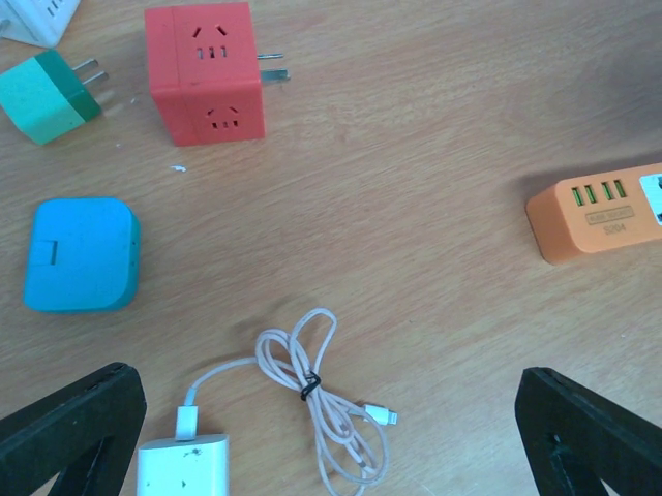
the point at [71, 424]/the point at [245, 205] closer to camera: the point at [71, 424]
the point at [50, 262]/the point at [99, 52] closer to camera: the point at [50, 262]
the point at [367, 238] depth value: 26.1 cm
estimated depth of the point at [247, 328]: 23.8 cm
